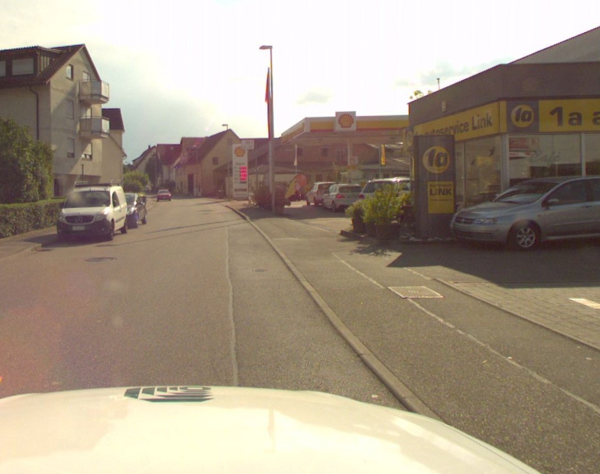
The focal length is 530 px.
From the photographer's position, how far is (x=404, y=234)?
15.8 m

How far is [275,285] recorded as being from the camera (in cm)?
867

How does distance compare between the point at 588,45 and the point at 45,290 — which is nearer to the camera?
the point at 45,290

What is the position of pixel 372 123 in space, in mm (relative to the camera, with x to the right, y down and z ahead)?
(3912, -6720, 33308)

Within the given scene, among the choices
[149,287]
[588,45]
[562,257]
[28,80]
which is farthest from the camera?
[28,80]

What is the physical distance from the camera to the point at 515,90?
48.6ft

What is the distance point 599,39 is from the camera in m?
22.5

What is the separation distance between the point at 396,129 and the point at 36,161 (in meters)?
21.6

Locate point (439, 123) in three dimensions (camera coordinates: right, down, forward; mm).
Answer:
(4002, -3485, 17767)

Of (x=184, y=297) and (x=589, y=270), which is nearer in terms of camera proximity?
(x=184, y=297)

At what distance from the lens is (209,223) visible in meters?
24.5

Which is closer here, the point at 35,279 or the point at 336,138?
the point at 35,279

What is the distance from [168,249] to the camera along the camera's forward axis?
13.6 m

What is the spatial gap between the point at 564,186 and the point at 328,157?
68.1 metres

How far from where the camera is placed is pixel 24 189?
1874 cm

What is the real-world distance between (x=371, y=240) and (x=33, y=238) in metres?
10.4

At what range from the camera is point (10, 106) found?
1260 inches

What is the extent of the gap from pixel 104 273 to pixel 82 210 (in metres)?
7.20

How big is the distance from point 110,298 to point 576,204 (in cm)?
1016

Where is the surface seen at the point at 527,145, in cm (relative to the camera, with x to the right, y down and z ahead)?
(847, -366, 2379)

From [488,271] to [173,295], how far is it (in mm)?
5336

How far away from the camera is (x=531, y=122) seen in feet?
48.3

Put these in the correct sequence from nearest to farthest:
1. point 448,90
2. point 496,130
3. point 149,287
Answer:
point 149,287
point 496,130
point 448,90
